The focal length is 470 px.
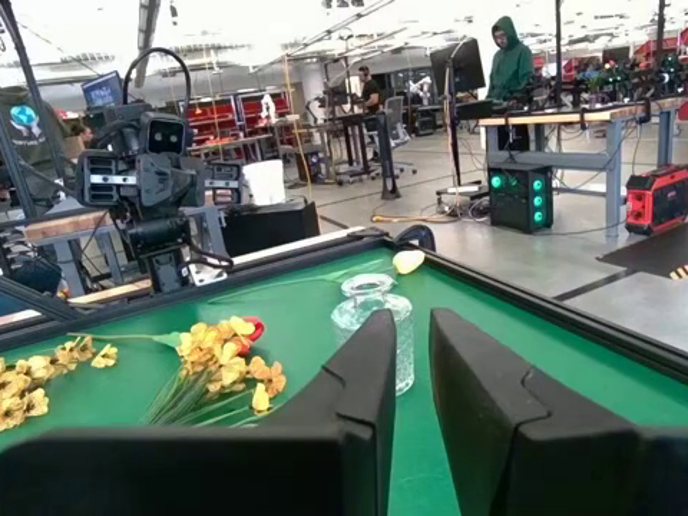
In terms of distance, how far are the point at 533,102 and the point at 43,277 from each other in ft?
11.081

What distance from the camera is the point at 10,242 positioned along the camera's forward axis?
6.652 feet

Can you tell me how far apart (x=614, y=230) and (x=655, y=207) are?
0.295m

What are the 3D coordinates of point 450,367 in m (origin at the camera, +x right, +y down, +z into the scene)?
(0.020, 0.020, 0.086)

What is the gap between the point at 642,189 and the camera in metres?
3.089

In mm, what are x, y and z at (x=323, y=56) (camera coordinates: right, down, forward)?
(-224, -2224, 5147)

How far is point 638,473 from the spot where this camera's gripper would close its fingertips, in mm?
71

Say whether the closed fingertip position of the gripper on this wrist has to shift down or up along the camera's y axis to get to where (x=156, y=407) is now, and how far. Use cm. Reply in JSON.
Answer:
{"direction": "down", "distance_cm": 11.4}

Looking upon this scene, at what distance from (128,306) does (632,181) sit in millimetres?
3433

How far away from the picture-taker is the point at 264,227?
9.540 ft

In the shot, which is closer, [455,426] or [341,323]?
[455,426]

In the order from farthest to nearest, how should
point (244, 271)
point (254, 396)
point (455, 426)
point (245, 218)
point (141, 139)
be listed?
point (245, 218), point (244, 271), point (141, 139), point (254, 396), point (455, 426)

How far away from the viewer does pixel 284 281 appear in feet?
2.521

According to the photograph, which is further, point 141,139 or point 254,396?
point 141,139

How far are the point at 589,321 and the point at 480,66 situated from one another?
402.4cm

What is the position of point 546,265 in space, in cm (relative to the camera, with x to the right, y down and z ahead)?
(125.9, 4.8, 284.3)

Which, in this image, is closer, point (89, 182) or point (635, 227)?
point (89, 182)

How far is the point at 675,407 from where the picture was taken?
1.139 feet

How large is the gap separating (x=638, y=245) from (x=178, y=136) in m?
3.127

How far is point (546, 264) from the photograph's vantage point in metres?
2.868

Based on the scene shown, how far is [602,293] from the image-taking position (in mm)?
2390

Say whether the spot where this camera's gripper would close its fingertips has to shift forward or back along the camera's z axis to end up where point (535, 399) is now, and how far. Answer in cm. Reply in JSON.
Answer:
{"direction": "back", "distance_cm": 4.4}

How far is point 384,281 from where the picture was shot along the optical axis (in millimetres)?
412

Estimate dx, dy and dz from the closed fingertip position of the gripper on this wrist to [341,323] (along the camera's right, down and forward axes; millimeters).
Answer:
(-16, 38, 297)

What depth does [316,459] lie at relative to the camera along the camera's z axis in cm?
3.4

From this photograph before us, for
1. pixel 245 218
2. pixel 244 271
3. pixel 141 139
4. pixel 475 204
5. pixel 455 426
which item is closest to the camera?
pixel 455 426

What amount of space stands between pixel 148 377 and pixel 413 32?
5.404 meters
